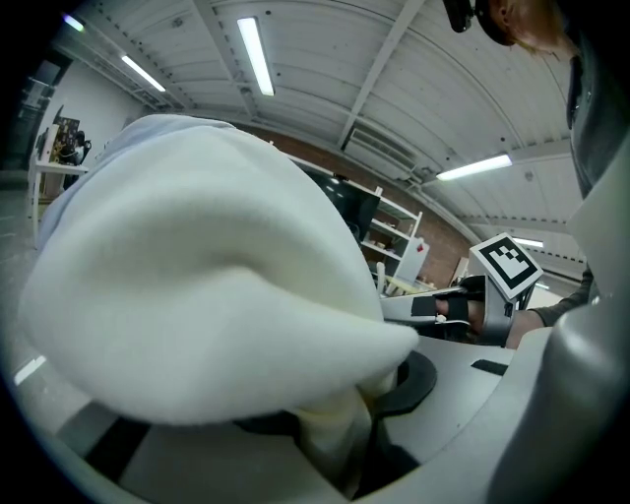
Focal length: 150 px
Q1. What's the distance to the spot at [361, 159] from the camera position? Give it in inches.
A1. 107.1in

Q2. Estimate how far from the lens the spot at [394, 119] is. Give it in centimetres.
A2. 166.3cm

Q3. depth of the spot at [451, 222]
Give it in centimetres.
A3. 330.6cm

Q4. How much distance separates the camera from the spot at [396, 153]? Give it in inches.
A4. 84.4in

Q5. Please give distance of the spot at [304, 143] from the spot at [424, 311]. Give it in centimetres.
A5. 349.6cm

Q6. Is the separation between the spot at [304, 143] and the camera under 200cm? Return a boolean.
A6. false

